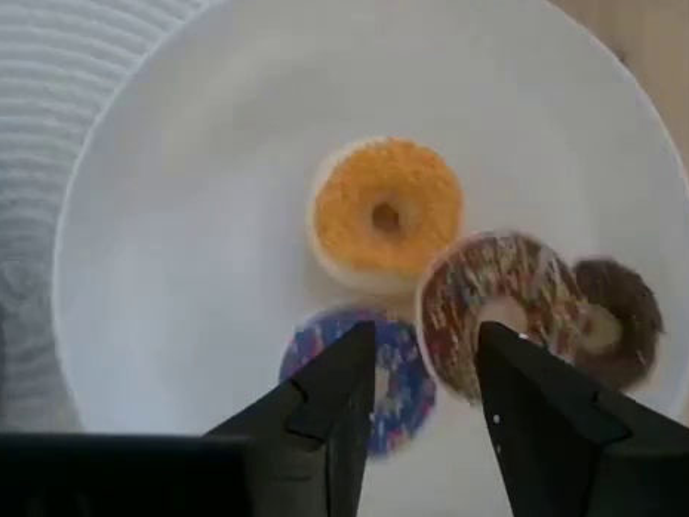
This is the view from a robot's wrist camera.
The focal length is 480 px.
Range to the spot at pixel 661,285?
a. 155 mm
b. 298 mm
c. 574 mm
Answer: a
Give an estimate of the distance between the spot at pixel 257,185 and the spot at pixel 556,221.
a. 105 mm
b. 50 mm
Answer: a
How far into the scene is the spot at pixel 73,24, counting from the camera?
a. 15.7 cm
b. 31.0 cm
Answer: a
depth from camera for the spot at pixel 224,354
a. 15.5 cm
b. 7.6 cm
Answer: a
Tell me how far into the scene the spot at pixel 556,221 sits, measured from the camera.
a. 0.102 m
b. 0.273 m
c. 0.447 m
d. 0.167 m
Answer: d
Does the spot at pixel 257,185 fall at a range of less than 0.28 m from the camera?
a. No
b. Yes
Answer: b
